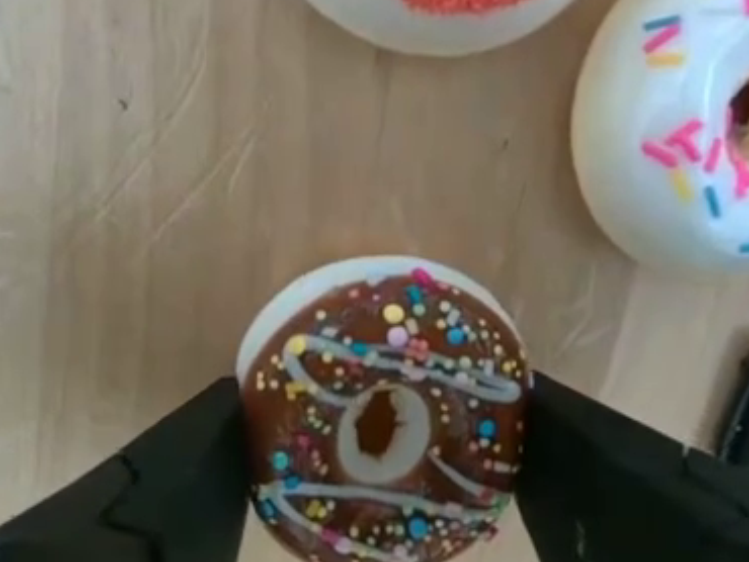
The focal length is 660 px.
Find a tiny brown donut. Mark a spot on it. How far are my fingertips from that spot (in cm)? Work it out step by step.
Where the fingertips would meet: at (371, 387), depth ≈ 11.0 cm
Tiny brown donut: at (383, 375), depth ≈ 9.0 cm
Ahead = object depth - fingertip depth = 9.0 - 11.0 = -2.0 cm
Right of the fingertips ≈ 0.0 cm
Down from the fingertips ≈ -0.5 cm
Total distance = √(ahead² + right² + down²) = √((-2.0)² + 0.0² + (-0.5)²) = 2.1 cm
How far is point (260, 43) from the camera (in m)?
0.101
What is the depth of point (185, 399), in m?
0.113
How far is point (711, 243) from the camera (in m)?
0.092
